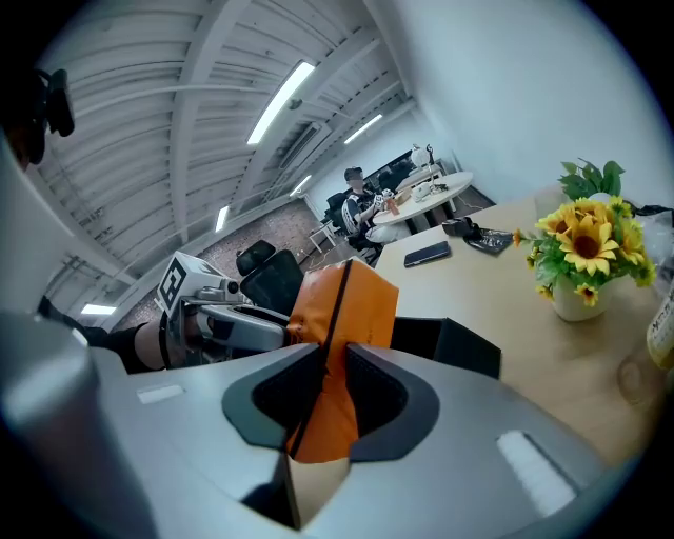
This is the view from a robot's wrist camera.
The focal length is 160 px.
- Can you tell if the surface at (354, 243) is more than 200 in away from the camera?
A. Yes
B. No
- B
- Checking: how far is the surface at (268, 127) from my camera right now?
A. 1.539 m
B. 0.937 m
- A
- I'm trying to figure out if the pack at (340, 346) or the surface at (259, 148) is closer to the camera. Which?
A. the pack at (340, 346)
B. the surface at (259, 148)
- A
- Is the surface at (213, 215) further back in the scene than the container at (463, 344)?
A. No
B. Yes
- B
